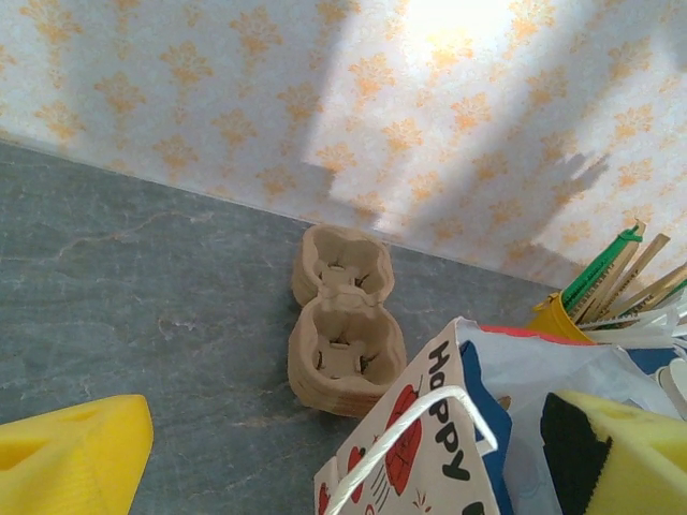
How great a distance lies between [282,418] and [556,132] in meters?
0.510

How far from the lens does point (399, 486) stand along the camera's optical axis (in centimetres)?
22.5

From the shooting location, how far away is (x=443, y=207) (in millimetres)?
661

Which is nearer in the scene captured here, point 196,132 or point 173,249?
point 173,249

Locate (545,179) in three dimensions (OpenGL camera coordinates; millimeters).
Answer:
(311, 118, -628)

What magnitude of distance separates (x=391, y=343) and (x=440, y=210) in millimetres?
313

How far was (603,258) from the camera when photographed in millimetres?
513

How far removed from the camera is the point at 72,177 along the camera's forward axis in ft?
1.742

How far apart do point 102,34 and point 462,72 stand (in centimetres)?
42.1

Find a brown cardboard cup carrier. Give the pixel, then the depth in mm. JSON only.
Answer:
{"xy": [339, 333], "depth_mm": 444}

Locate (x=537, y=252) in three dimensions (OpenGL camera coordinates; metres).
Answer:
(0.349, 0.010, -0.737)

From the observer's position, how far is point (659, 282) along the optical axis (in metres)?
0.502

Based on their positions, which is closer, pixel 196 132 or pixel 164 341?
pixel 164 341

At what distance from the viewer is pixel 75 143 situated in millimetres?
562

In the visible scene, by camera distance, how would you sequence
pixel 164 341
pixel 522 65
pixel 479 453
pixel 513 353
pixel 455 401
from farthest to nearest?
pixel 522 65
pixel 164 341
pixel 513 353
pixel 455 401
pixel 479 453

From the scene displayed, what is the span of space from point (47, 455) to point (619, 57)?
646 mm

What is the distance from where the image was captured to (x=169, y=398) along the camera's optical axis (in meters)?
0.391

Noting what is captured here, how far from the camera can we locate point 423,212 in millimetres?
666
